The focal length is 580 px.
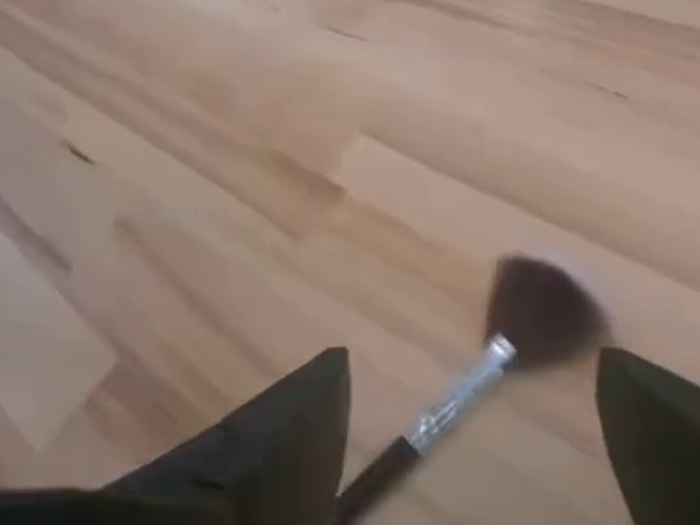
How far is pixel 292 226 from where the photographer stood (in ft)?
0.71

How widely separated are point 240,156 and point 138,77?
8.5 centimetres

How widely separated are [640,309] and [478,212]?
0.199ft

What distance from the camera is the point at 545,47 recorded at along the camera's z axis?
0.21 meters

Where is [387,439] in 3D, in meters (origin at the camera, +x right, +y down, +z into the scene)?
(0.011, 0.052, 0.170)

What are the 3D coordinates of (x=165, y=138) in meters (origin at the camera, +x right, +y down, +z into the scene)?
(-0.078, -0.053, 0.264)

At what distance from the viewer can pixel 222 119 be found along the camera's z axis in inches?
10.13

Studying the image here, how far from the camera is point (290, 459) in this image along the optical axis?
0.07 metres

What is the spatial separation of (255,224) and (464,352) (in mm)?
96

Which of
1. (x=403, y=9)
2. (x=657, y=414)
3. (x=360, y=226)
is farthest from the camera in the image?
(x=403, y=9)

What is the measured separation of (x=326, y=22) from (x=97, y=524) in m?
0.26

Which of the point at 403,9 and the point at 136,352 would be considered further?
the point at 403,9

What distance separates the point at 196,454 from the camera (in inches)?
2.62

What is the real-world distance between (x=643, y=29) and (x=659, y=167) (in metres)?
0.06

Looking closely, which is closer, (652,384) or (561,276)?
(652,384)

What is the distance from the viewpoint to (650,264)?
6.46 inches

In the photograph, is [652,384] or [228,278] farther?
[228,278]

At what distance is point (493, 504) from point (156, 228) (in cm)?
16.5

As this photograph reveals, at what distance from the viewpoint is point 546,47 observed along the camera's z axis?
21.4 cm

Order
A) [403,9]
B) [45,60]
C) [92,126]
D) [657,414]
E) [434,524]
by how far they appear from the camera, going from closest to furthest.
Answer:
[657,414]
[434,524]
[403,9]
[92,126]
[45,60]

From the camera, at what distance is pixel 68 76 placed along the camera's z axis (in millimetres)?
310

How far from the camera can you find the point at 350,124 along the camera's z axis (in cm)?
23.1

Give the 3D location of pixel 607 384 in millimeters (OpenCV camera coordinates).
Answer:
(45, 21, 96)
